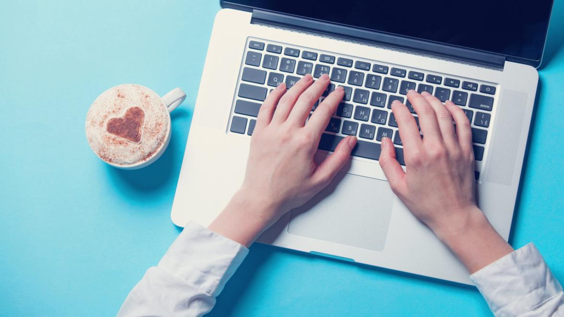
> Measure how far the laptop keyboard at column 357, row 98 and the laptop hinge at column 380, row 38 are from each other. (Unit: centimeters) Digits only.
7.4
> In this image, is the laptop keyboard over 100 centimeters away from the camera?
no
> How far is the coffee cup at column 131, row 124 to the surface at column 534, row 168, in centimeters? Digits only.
45.1
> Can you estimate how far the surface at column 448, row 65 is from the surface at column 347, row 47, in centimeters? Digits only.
11.3
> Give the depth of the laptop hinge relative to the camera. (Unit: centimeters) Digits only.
58.4
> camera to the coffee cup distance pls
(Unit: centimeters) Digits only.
54.0
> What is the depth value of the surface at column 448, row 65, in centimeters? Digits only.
58.0
